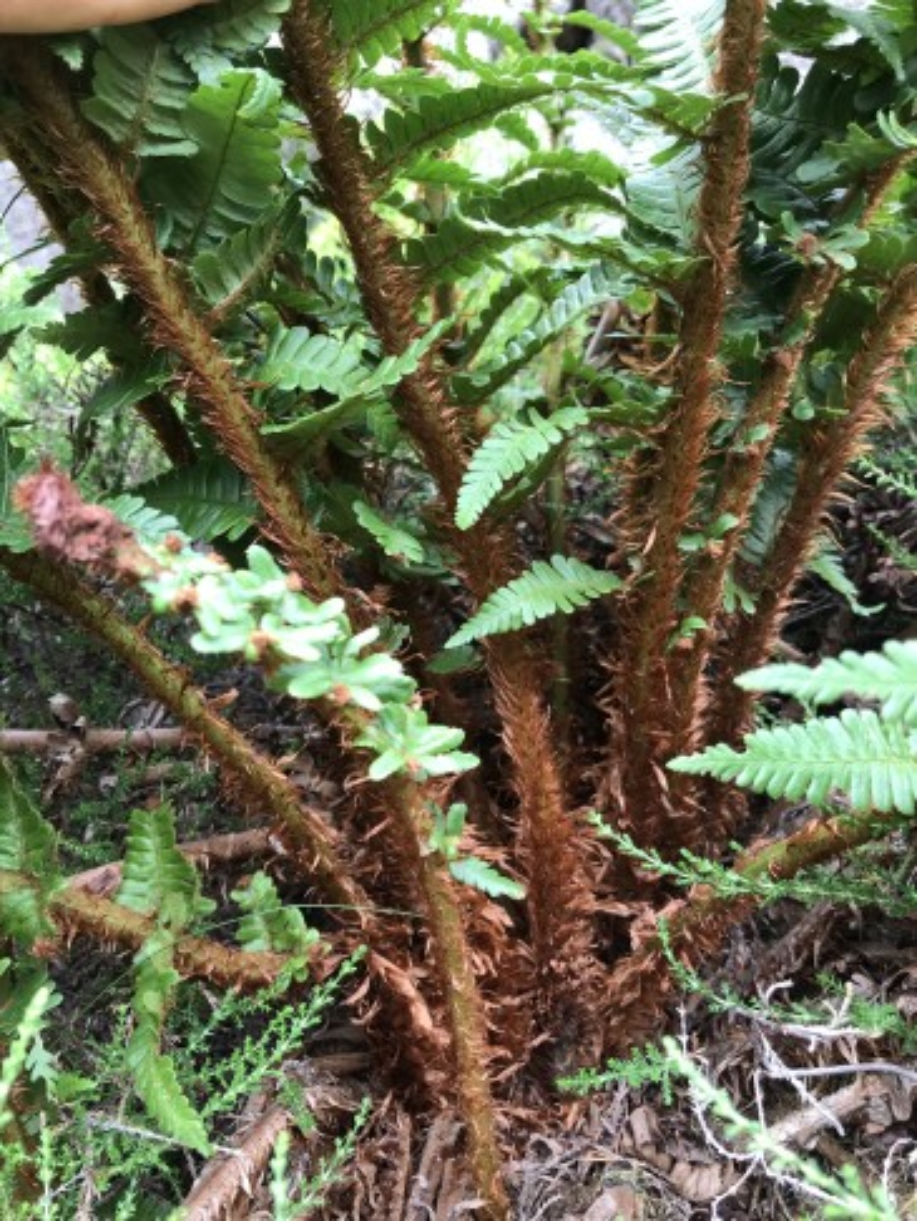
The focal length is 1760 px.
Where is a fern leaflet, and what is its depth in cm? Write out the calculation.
Location: (536, 599)
Edges: (445, 644), (611, 574)
Apparent size = sqrt((611 - 445)^2 + (644 - 574)^2) = 180 px
Actual size: about 5.6 cm
Depth = focal length * actual size / apparent size = 1760 * 5.6 / 180 = 54.8 cm
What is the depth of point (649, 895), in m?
0.59
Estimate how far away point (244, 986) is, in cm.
53.8
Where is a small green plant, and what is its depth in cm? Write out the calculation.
Location: (626, 1074)
Edges: (558, 1081), (672, 1069)
Apparent size = sqrt((672 - 558)^2 + (1081 - 1069)^2) = 115 px
Actual size: about 3.4 cm
Depth = focal length * actual size / apparent size = 1760 * 3.4 / 115 = 52.0 cm
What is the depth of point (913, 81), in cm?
52.0
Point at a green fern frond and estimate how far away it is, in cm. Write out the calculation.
Location: (149, 1046)
Edges: (146, 940), (174, 1139)
Apparent size = sqrt((174 - 146)^2 + (1139 - 940)^2) = 201 px
Actual size: about 5.7 cm
Depth = focal length * actual size / apparent size = 1760 * 5.7 / 201 = 49.9 cm
